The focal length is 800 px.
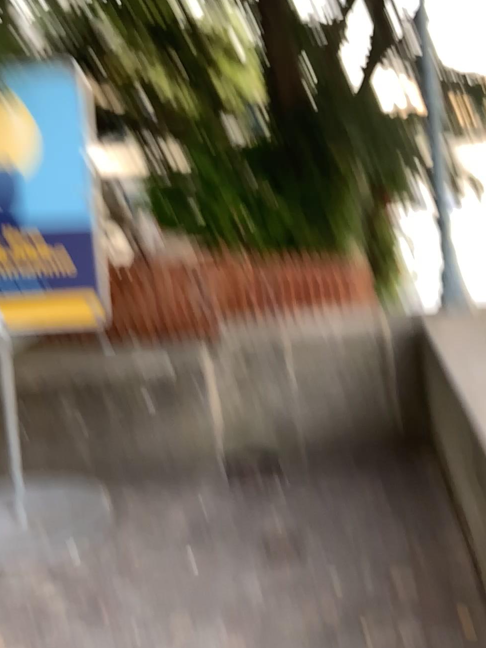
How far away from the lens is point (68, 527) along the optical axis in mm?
4043

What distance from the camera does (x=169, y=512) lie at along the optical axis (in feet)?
13.5

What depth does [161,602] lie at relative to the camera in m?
3.22

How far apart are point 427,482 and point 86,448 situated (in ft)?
6.46

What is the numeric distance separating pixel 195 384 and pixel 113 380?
472 mm

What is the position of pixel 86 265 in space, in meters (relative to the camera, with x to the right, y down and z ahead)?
(-0.79, -0.30, 4.08)

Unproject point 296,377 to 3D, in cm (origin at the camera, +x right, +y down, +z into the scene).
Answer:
(31, 30, 458)

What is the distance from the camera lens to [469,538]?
3039mm

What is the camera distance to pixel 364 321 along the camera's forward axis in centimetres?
451

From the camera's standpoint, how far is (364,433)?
460cm

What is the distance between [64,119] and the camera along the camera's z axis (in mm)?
3900

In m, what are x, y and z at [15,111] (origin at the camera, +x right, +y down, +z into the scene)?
(-1.11, -1.04, 3.93)

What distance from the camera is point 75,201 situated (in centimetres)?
399

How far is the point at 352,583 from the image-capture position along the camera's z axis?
3.13 meters
